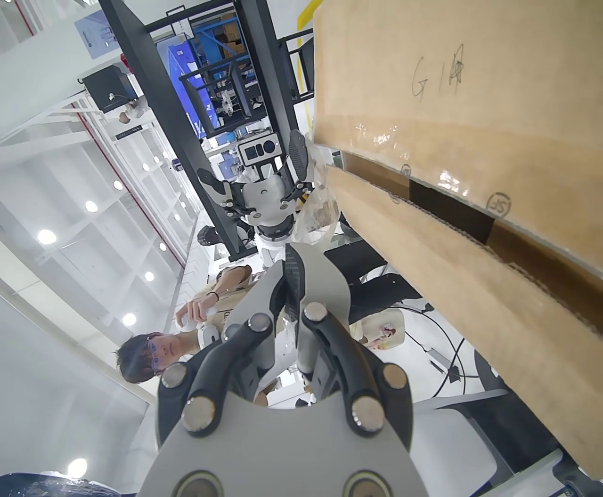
dist the cardboard box @ (472,117) to the spot at pixel (507,424)?
a) 139.3 cm b) 206.7 cm c) 93.9 cm d) 63.3 cm
Answer:
c)
dist the spot at pixel (361,289) to the spot at pixel (377,28)?
a) 133.3 cm b) 196.8 cm c) 90.3 cm
Answer:
c)
dist the spot at pixel (179,384) to the spot at pixel (160,365)?
a) 105.5 cm b) 59.9 cm c) 34.0 cm
Answer:
a)
dist the spot at pixel (200,172) to the spot at pixel (399,85)?
a) 14.4 cm b) 22.2 cm c) 9.3 cm
Answer:
b)
Range to the cardboard box @ (472,117)?
a) 6.0 cm b) 15.7 cm c) 9.7 cm
Answer:
c)
What's the range from the camera to the spot at pixel (200,172)?
a) 47.9 cm b) 8.1 cm c) 14.7 cm d) 26.5 cm
Answer:
d)
what is distance of the spot at pixel (399,85) to the camera
a) 6.3 cm b) 26.6 cm c) 54.6 cm d) 13.0 cm
Answer:
d)
Let me know the depth of the spot at pixel (377,28).
a) 94.9 cm b) 49.3 cm c) 25.6 cm d) 13.3 cm
Answer:
d)
